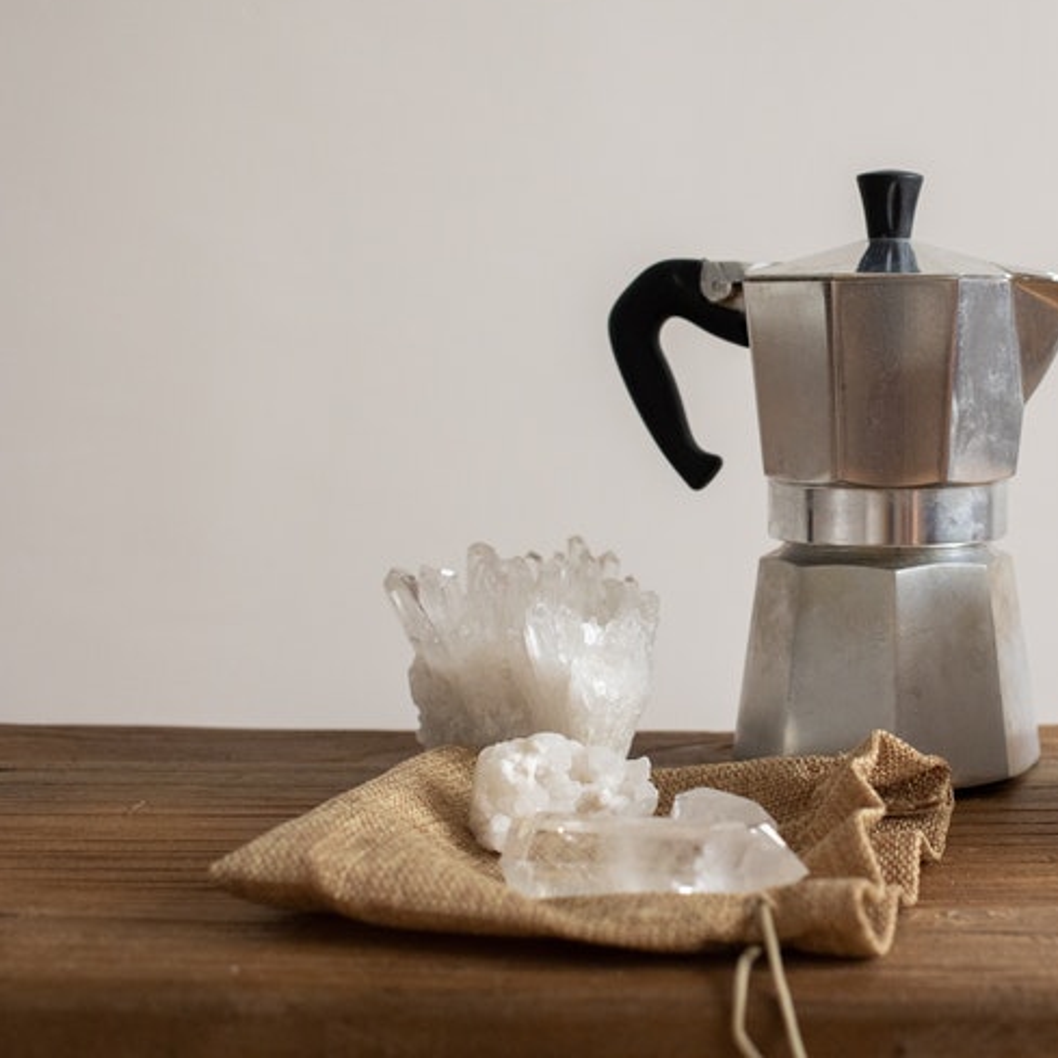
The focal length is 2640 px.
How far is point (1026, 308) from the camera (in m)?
0.723
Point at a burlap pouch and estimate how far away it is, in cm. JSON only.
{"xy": [464, 883], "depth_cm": 60.2}
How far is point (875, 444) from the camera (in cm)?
70.9
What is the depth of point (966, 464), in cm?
71.6
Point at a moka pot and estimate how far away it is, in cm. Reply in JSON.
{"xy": [875, 479], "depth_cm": 71.1}
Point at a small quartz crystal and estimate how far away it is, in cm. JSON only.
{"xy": [652, 851], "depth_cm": 61.6}
